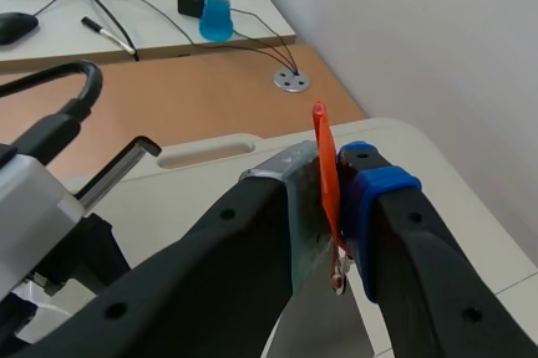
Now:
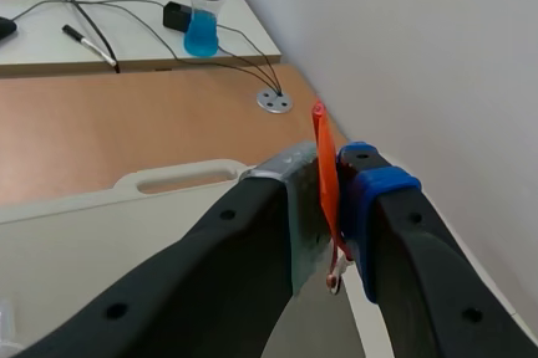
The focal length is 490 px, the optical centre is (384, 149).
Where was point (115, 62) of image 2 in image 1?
[134, 51]
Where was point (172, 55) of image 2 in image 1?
[189, 41]
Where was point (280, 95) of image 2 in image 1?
[297, 74]
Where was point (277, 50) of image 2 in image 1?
[291, 30]
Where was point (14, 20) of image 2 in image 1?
[35, 15]
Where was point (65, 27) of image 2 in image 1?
[84, 20]
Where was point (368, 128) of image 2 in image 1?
[385, 102]
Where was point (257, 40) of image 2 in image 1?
[271, 21]
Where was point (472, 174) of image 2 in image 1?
[491, 140]
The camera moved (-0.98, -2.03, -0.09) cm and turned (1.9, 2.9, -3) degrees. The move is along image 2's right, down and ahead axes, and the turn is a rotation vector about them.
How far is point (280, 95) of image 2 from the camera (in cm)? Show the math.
Same point in image 1: (297, 74)
Lens distortion: small
Without the rotation = (297, 74) rotated by (-1.9, -2.9, 3) degrees = (275, 85)
Disparity in y = 85 − 95 = -10 px
Pixels from centre = 85 − 149 = -64 px
Depth = (focal length × move down − pixels from centre × move ahead) / disparity = (490 × (-2.03) − (-64) × (-0.09)) / (-10) = (-994.7 − 5.76) / (-10) = -1000.46 / (-10) = 100.0 cm
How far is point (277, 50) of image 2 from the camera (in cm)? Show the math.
Same point in image 1: (291, 30)
Lens distortion: small
Without the rotation = (291, 30) rotated by (-1.9, -2.9, 3) degrees = (272, 41)
Disparity in y = 41 − 50 = -9 px, too small to triangulate
Estimated depth ≈ 108.9 cm
